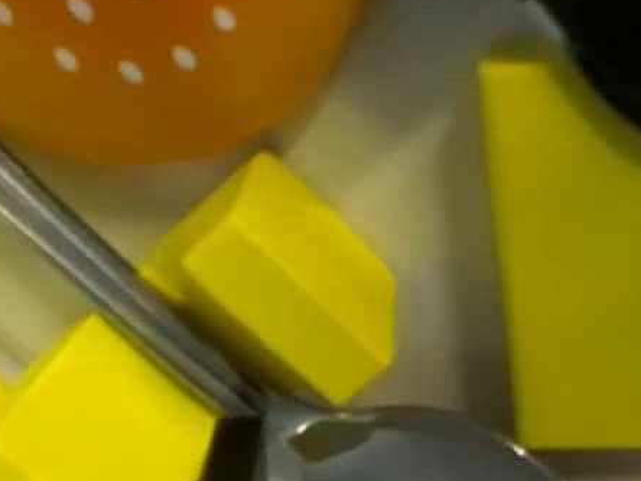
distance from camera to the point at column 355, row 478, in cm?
16.9 centimeters
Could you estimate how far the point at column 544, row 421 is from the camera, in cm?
16.3 centimeters
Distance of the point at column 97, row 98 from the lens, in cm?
14.4 centimeters
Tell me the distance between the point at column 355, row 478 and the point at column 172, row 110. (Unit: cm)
6.6 centimeters
